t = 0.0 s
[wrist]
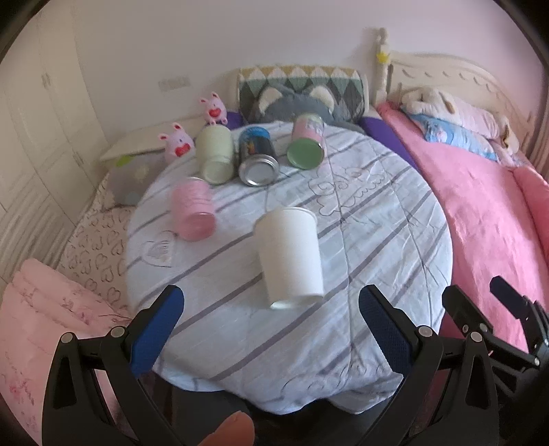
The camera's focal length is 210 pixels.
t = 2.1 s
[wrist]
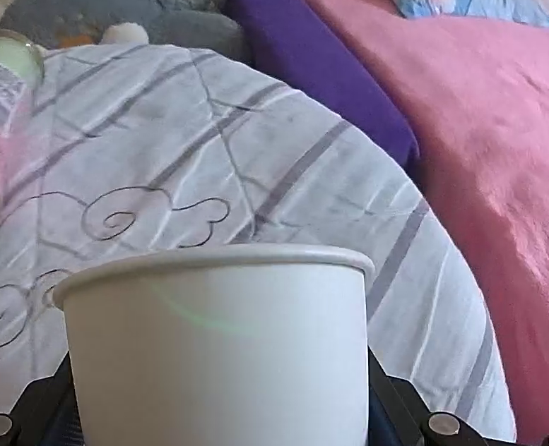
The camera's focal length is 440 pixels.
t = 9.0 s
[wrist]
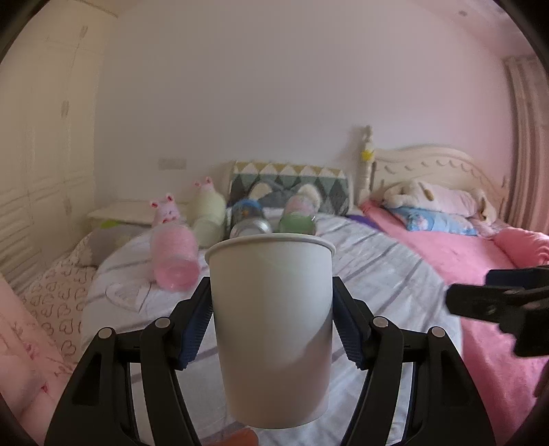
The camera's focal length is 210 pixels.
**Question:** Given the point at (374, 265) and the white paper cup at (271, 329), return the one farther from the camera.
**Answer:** point at (374, 265)

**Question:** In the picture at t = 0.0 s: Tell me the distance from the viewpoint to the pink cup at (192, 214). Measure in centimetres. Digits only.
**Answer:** 25.1

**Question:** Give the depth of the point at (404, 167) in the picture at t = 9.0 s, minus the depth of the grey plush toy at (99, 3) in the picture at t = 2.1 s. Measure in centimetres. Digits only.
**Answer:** 48.9

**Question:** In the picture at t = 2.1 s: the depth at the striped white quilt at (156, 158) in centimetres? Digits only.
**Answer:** 24.3

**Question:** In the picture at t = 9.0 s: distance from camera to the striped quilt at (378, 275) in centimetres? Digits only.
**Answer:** 27.9

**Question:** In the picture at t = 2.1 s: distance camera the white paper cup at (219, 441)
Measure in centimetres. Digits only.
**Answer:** 6.2

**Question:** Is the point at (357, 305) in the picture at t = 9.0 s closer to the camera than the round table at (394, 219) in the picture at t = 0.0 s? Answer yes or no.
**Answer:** Yes

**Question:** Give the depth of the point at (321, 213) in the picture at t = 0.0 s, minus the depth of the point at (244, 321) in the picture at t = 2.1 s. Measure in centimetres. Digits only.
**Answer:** 23.2

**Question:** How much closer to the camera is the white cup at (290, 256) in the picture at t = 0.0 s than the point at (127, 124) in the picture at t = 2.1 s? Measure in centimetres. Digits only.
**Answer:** 6.8

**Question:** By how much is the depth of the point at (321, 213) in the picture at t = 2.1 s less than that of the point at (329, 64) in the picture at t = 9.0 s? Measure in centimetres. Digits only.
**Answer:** 82.1

